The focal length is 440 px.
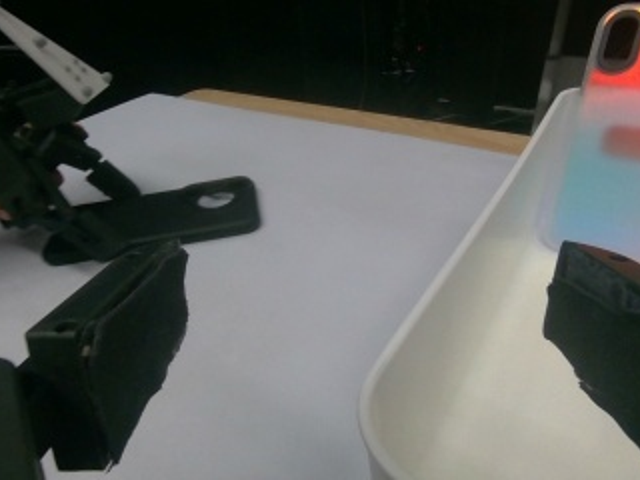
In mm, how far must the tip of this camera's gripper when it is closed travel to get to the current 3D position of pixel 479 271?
84

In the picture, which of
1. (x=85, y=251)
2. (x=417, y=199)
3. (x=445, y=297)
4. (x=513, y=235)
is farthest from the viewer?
(x=417, y=199)

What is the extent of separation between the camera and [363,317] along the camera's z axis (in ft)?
0.837

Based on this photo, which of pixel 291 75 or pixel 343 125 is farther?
pixel 291 75

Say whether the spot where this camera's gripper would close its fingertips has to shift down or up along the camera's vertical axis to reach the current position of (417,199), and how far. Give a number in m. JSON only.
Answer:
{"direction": "up", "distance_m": 0.040}

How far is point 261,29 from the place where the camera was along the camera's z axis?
4.961 feet

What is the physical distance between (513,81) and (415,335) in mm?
2099

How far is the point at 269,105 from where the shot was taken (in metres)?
0.633

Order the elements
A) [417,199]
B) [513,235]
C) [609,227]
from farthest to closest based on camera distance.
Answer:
[417,199]
[609,227]
[513,235]

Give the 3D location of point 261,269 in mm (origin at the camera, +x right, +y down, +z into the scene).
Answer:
(-40, 20, 300)

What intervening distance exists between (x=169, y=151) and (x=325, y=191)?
8.10 inches

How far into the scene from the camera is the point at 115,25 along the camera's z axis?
1.205m

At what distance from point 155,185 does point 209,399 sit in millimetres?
259

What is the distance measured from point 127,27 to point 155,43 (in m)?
0.114

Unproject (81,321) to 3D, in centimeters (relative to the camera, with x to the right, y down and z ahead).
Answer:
(-3.5, 1.2, 6.3)

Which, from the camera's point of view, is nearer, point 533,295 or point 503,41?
point 533,295

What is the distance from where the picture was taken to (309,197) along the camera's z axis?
37.3 cm

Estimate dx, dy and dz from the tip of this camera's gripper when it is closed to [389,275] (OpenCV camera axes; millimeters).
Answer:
(36, 16, 171)

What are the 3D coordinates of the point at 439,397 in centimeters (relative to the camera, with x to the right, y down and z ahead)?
(5.0, 6.6, 18.1)

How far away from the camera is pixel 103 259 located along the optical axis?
0.309m

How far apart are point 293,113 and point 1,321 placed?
0.422 metres

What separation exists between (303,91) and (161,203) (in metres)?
1.359

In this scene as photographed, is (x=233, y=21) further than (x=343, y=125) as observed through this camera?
Yes

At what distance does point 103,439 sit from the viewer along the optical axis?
66mm

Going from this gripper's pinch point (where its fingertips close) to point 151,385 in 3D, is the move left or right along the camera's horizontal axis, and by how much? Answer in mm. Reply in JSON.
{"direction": "left", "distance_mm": 40}

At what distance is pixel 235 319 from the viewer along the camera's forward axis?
0.263 m

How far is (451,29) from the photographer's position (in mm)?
1812
